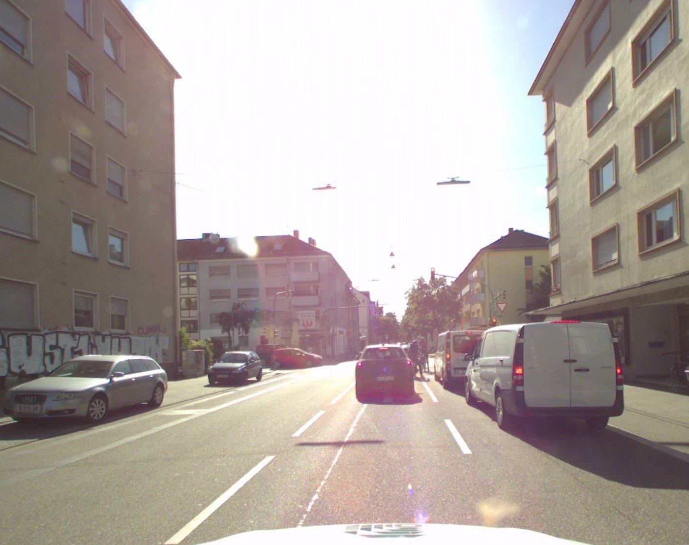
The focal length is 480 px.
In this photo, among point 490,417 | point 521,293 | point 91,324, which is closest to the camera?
point 490,417

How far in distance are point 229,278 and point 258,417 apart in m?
49.9

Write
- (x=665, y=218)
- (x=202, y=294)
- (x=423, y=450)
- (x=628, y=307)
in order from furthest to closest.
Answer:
(x=202, y=294) → (x=628, y=307) → (x=665, y=218) → (x=423, y=450)

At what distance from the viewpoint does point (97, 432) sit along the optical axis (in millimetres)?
9538

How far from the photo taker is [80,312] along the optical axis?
19.1 metres

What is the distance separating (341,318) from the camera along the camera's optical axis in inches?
2637

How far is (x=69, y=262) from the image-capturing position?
57.0 ft

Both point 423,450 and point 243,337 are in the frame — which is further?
point 243,337

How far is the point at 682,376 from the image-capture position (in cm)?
1180

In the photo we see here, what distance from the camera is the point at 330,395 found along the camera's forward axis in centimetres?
1432

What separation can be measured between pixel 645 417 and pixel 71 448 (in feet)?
34.9

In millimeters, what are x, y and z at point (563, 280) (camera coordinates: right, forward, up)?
(10467, 22206, -407)

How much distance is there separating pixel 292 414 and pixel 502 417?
476 cm

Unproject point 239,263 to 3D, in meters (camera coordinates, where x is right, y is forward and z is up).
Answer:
(-12.41, 59.07, 0.83)

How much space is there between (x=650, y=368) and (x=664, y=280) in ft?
14.9

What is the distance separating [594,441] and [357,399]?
23.5 ft

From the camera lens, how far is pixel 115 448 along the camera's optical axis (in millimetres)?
7742

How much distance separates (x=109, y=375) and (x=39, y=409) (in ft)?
6.14

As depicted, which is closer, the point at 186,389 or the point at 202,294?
the point at 186,389

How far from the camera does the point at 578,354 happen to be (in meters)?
7.37

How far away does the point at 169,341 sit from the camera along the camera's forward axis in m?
23.9

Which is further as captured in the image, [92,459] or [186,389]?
[186,389]

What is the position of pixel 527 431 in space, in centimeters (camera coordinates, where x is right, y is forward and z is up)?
(312, 759, -265)
